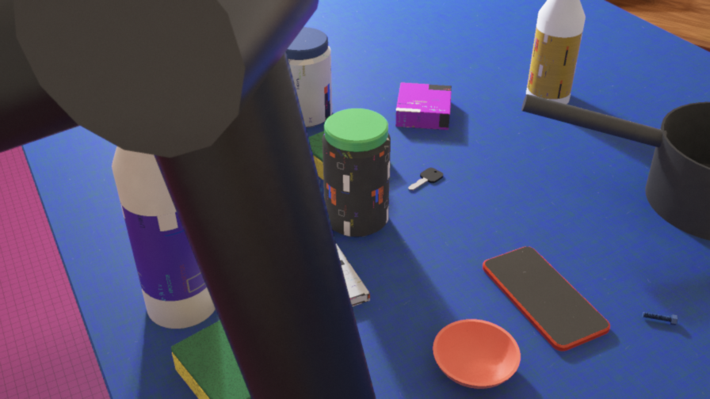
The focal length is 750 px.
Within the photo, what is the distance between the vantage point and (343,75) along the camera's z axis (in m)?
1.214

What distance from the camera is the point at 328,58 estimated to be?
1.043 metres

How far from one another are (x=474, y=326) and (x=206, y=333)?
0.266 metres

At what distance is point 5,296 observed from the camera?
2.008 m

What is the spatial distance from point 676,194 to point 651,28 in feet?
1.879

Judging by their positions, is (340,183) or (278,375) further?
(340,183)

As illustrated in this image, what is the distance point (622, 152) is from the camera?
1036mm

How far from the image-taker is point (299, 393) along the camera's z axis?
0.349 meters

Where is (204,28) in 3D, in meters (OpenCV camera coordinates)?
(-0.045, -0.052, 0.227)

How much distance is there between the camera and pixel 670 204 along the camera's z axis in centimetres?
90.2

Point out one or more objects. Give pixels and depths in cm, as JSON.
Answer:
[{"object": "bowl", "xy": [476, 353], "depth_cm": 74.8}, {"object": "jar", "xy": [356, 171], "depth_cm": 83.0}, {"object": "key", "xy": [428, 176], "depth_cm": 98.6}, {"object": "bolt", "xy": [662, 317], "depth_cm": 78.1}]

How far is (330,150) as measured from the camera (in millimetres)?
831

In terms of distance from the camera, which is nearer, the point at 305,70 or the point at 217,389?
the point at 217,389

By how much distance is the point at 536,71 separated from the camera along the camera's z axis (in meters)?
1.110

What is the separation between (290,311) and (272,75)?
0.344ft

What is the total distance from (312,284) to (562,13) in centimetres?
84.1

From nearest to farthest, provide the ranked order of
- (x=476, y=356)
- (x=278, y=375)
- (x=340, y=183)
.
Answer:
1. (x=278, y=375)
2. (x=476, y=356)
3. (x=340, y=183)

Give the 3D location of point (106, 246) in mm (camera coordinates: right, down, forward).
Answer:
(-292, 55, 884)
